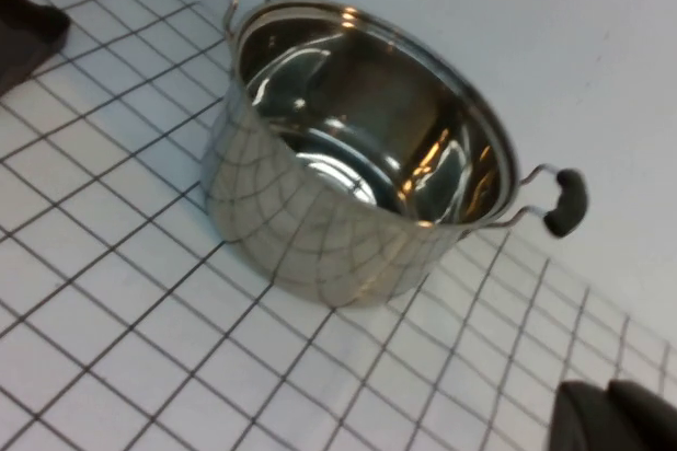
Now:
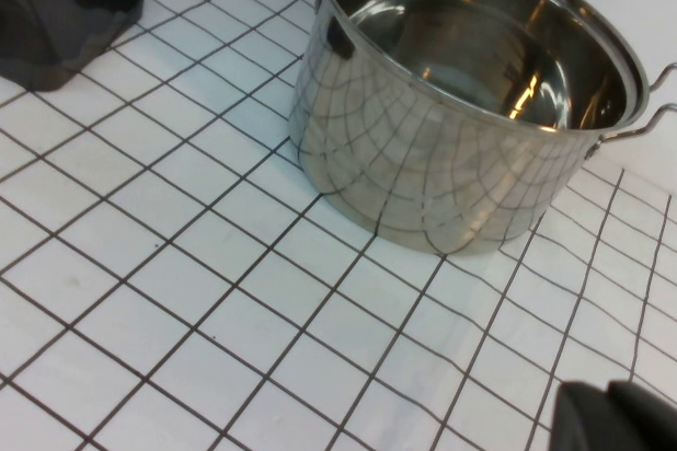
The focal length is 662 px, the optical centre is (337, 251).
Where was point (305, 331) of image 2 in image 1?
[194, 375]
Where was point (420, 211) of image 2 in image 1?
[314, 268]
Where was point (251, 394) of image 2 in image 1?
[136, 436]
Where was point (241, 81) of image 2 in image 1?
[159, 120]
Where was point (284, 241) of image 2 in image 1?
[183, 286]
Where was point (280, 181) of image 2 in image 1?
[187, 225]
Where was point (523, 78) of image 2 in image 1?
[424, 147]
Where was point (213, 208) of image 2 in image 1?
[116, 249]
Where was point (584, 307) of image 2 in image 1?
[454, 362]
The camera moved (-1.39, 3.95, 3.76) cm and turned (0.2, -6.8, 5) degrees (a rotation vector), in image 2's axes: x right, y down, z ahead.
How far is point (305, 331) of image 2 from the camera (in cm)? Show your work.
Match in image 1: (194, 375)
Lens distortion: small
Corrected for the turn = (194, 375) rotated by (-0.2, 6.8, -5) degrees = (286, 384)
Shift in y = 384 − 331 = 53 px
Pixels from centre = 384 − 251 = 133 px
Depth = (focal length × move down − pixels from centre × move ahead) / shift = (662 × 3.95 − 133 × 3.76) / 53 = (2614.9 − 500.08) / 53 = 2114.82 / 53 = 39.9 cm
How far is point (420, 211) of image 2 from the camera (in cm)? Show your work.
Match in image 1: (314, 268)
Lens distortion: small
Corrected for the turn = (314, 268) rotated by (-0.2, 6.8, -5) degrees = (394, 269)
Shift in y = 269 − 211 = 58 px
Pixels from centre = 269 − 251 = 18 px
Depth = (focal length × move down − pixels from centre × move ahead) / shift = (662 × 3.95 − 18 × 3.76) / 58 = (2614.9 − 67.68) / 58 = 2547.22 / 58 = 43.9 cm
